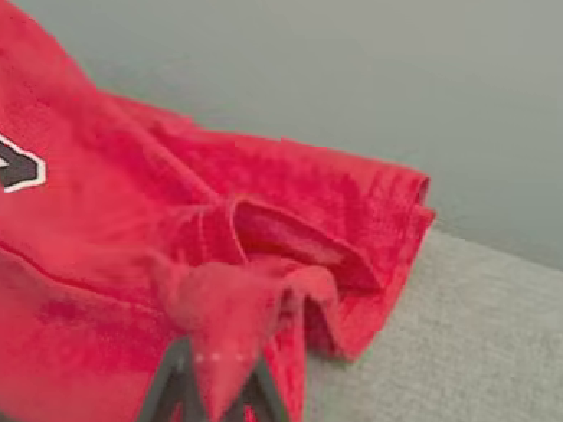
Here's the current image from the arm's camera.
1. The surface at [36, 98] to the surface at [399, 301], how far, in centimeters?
approx. 16.8cm
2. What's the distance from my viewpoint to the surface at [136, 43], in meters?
approx. 0.514m
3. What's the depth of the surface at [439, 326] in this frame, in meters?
approx. 0.261m
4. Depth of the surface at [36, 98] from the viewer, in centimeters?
approx. 29.2cm
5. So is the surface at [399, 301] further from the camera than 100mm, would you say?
yes
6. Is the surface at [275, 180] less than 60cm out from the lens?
yes
